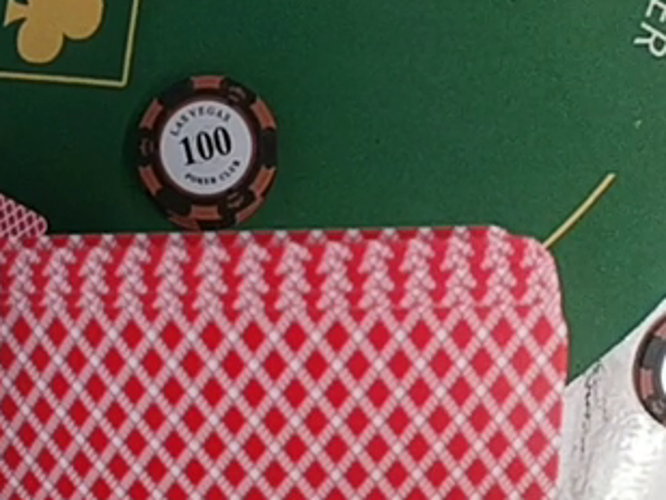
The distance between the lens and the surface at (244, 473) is 67 millimetres.
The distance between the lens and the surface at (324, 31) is 201 millimetres.
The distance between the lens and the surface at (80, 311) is 66 millimetres.
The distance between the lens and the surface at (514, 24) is 199 millimetres.
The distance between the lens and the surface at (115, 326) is 66 millimetres.
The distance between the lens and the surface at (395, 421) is 66 millimetres.
